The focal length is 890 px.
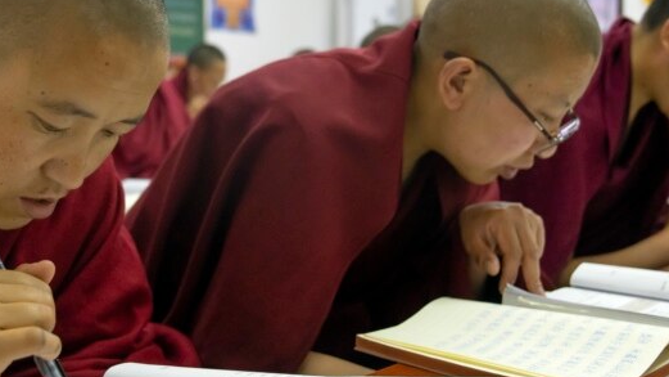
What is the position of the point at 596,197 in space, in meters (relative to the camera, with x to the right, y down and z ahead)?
(0.60, 0.02, 2.12)

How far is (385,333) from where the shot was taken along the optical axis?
105 centimetres

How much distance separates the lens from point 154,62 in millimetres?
856

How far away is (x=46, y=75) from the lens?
2.59 feet

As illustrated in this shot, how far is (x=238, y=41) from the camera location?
6.50 metres

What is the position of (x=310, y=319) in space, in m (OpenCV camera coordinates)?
(-0.03, 0.18, 1.23)

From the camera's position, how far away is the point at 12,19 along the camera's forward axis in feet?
2.65

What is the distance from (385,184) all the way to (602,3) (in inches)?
218

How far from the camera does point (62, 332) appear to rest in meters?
0.99

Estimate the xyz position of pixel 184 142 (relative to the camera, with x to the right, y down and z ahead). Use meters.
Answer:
(-0.25, -0.08, 1.44)

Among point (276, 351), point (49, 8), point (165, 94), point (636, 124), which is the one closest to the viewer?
point (49, 8)

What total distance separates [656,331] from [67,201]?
70 centimetres

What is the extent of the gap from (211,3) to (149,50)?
18.3ft

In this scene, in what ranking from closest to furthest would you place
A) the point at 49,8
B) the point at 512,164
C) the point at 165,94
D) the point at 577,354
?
the point at 49,8
the point at 577,354
the point at 512,164
the point at 165,94

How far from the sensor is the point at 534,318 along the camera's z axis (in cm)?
113

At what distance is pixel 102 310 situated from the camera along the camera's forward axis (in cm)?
102

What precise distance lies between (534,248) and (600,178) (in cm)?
64

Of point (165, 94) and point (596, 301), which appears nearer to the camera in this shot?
point (596, 301)

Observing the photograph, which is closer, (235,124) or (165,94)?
(235,124)

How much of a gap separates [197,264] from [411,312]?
1.41ft

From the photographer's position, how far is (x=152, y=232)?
1.45m

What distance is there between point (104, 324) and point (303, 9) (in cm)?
624

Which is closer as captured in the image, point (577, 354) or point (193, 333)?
point (577, 354)
